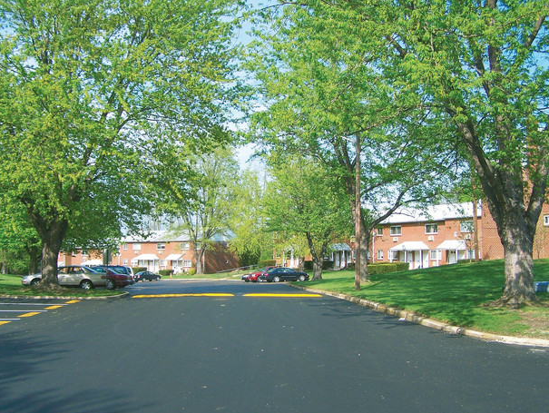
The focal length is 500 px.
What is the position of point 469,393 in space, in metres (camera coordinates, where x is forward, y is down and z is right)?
(6.58, 2.45, 2.56)

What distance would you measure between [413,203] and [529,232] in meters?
17.1

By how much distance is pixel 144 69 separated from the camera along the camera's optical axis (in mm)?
20831

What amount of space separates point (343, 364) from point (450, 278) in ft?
73.5

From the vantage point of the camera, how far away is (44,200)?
846 inches

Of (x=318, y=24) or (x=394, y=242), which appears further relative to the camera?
(x=394, y=242)

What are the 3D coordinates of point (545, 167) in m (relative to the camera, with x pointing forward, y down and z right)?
(13.38, -1.04, 7.24)

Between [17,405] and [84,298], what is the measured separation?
62.4ft

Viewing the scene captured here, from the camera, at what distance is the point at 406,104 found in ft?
43.1

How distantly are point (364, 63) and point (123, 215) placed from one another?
694 inches

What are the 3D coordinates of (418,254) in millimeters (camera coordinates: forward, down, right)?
(58593, 5607, 16823)

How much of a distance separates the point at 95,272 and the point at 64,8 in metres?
16.1

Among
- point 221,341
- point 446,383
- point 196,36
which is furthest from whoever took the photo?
point 196,36

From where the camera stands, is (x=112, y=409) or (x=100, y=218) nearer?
(x=112, y=409)

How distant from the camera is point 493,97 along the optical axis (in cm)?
1195

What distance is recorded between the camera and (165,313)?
1655cm

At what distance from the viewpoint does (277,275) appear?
147 feet

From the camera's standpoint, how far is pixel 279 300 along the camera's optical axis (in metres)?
22.1

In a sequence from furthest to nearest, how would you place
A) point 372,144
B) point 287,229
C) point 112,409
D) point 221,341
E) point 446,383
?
point 287,229 → point 372,144 → point 221,341 → point 446,383 → point 112,409

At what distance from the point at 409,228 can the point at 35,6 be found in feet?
152

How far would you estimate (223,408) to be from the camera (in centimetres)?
586

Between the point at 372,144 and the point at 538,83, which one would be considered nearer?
the point at 538,83

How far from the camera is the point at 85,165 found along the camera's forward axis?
22441 millimetres
